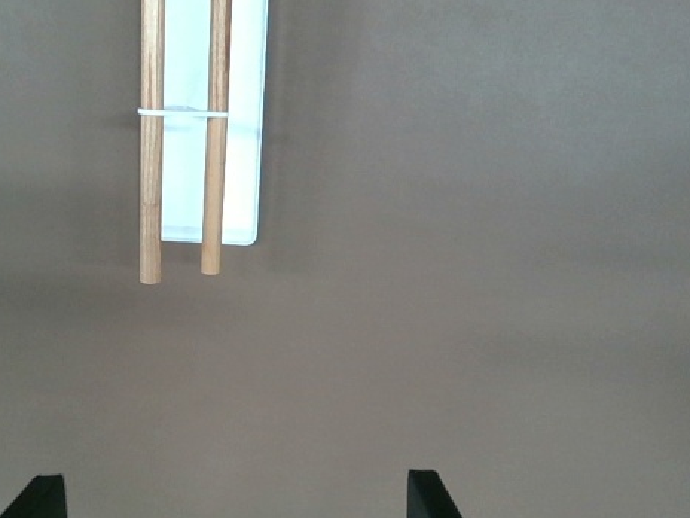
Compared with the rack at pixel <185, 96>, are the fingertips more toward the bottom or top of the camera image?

Bottom

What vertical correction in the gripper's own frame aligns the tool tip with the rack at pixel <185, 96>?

17.8 centimeters up

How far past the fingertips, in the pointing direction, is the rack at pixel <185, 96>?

Approximately 34.9 centimeters

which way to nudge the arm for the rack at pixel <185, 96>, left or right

Left

